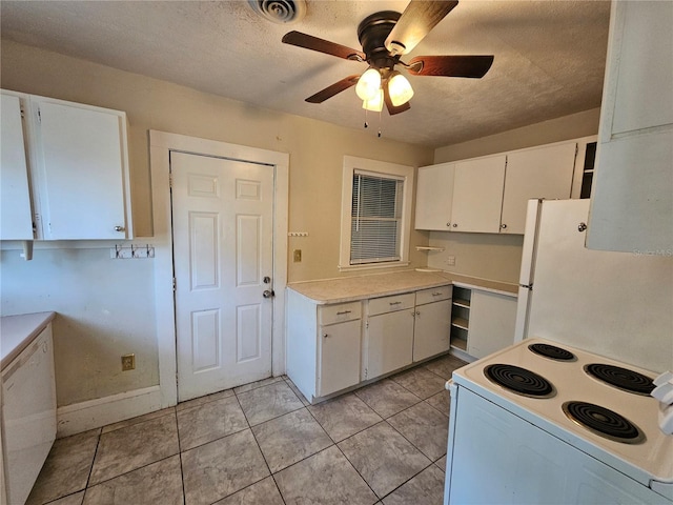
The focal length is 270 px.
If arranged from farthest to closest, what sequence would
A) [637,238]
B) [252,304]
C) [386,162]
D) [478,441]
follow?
[386,162], [252,304], [478,441], [637,238]

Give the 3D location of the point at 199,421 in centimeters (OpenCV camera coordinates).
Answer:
(-102, 125, 201)

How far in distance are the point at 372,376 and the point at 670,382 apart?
189 cm

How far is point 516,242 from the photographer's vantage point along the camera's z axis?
279cm

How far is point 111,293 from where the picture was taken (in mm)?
1901

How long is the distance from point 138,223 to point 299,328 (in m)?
1.48

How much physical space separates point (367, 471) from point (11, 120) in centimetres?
273

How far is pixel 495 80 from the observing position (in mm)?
1813

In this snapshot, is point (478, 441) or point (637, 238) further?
point (478, 441)

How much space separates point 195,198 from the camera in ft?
7.01

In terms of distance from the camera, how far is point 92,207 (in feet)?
5.23

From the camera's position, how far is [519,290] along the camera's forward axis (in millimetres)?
1807

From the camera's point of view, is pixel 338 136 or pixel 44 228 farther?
pixel 338 136

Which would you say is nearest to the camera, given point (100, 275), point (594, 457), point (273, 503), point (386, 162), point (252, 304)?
point (594, 457)

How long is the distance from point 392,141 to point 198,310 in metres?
2.67

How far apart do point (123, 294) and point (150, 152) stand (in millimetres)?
1034

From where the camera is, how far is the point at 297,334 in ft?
8.00

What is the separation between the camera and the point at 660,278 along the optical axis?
119cm

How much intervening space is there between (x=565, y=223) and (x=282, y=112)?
7.41 ft

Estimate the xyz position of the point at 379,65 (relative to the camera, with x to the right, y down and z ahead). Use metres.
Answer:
(0.21, -0.91, 1.31)

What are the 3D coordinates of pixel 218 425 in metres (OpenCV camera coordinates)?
(-0.86, 1.26, 1.98)

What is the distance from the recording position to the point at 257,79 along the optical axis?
73.3 inches

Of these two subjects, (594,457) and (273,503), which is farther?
(273,503)
